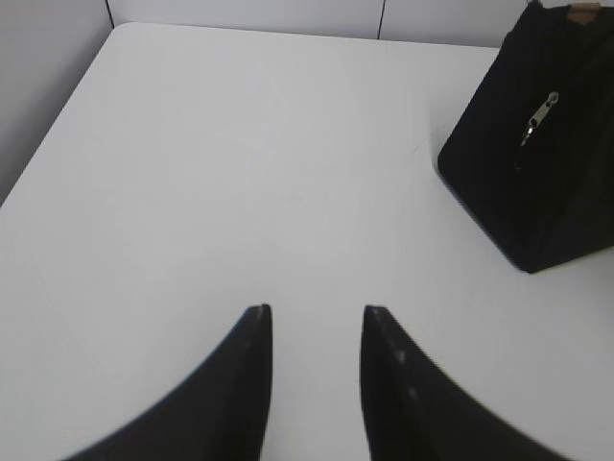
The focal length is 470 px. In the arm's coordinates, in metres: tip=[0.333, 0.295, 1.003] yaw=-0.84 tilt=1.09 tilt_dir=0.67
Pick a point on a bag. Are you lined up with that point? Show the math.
Bag: at (537, 173)
Going straight down, the gripper lands: below the picture
Gap right in the picture ≈ 0.189 m
Gap up in the picture ≈ 0.218 m
Picture right, in the arm's axes = (cos(yaw), sin(yaw)) = (cos(-0.84), sin(-0.84)) = (0.667, -0.745)
Picture up, in the arm's axes = (-sin(yaw), cos(yaw)) = (0.745, 0.667)
Move = gap right × picture right + gap up × picture up = 0.189 × (0.667, -0.745) + 0.218 × (0.745, 0.667) = (0.288, 0.005) m
Target = tip + move = (0.333, 0.295) + (0.288, 0.005) = (0.621, 0.300) m
Length of the move = √(0.288² + 0.005²) = 0.288 m
Lined up (within 0.02 m)? 0.288 ≥ 0.02, so no
